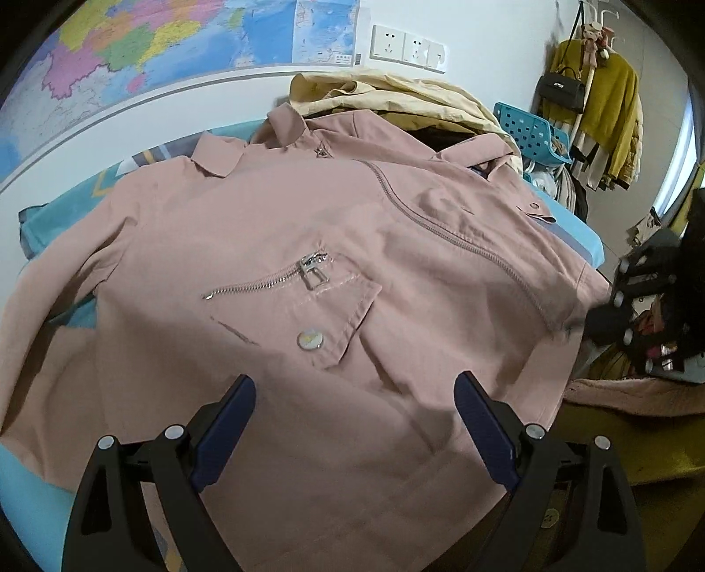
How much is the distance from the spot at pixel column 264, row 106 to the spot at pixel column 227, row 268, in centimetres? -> 40.6
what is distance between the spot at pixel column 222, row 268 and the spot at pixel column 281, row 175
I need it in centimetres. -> 15.5
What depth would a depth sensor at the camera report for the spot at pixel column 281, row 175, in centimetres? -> 28.1
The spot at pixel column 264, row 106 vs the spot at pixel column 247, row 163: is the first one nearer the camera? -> Nope
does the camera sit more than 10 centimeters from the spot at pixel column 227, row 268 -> Yep
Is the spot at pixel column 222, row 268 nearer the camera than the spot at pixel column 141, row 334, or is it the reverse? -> spot at pixel column 141, row 334
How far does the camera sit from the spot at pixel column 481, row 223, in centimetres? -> 25.6
